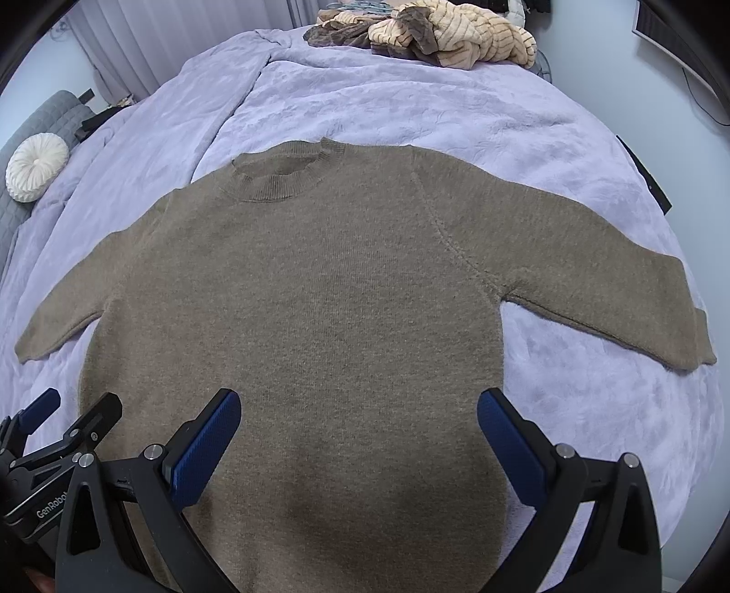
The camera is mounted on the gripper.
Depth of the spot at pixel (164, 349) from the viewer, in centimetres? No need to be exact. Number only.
22
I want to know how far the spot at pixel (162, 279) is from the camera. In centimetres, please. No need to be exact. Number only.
25
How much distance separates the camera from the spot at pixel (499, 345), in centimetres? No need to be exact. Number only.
18
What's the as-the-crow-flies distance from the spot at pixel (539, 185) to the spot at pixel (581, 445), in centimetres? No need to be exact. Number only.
26
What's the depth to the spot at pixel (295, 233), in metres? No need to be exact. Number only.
0.25
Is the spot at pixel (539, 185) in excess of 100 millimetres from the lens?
yes
